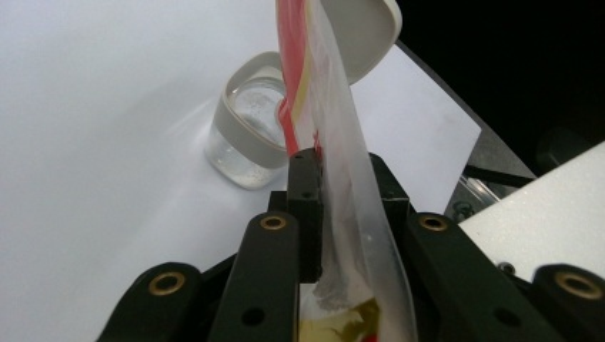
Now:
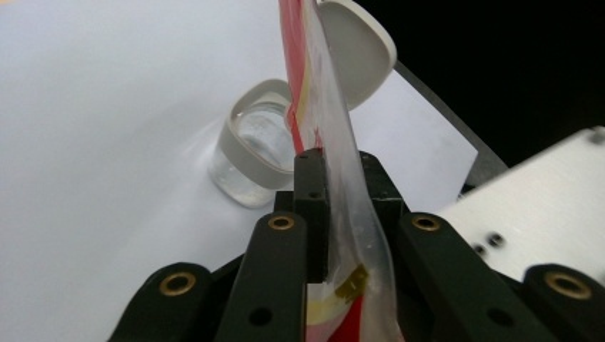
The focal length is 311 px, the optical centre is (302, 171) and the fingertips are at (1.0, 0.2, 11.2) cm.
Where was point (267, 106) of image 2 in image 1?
[264, 81]
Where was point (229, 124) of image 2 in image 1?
[224, 102]
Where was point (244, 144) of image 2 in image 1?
[242, 122]
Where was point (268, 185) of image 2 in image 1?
[268, 165]
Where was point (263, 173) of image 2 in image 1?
[262, 152]
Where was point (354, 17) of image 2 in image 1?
out of view
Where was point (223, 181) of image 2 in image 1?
[220, 162]
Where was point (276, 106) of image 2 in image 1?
[274, 81]
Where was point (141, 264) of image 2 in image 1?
[142, 254]
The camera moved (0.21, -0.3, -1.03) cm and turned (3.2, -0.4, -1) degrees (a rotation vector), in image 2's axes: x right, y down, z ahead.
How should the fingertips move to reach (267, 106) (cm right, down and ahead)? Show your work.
In image 1: (264, 81)
Lens distortion: small
Corrected for the turn = (264, 81) rotated by (-3.2, 0.4, 1) degrees = (268, 99)
Shift in y = 99 - 106 = -7 px, too small to triangulate
Estimated depth: about 27.0 cm
Right of the camera = (x - centre x) * depth / focal length = (267 - 302) * 27.0 / 311 = -3.0 cm
Down from the camera = (y - centre y) * depth / focal length = (106 - 171) * 27.0 / 311 = -5.6 cm
From the fingertips = (right, down, depth) - fingertips = (-3.0, -5.6, 27.0) - (1.0, 0.2, 11.2) = (-4.0, -5.8, 15.8) cm
Between the fingers? no
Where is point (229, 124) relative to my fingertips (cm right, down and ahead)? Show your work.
In image 1: (224, 102)
Lens distortion: small
Corrected for the turn = (224, 102) rotated by (-3.2, 0.4, 1) degrees = (228, 119)
Shift in y = 119 - 124 = -5 px, too small to triangulate
Estimated depth: about 22.2 cm
Right of the camera = (x - centre x) * depth / focal length = (229 - 302) * 22.2 / 311 = -5.2 cm
Down from the camera = (y - centre y) * depth / focal length = (124 - 171) * 22.2 / 311 = -3.4 cm
From the fingertips = (right, down, depth) - fingertips = (-5.2, -3.4, 22.2) - (1.0, 0.2, 11.2) = (-6.2, -3.6, 11.0) cm
Between the fingers? no
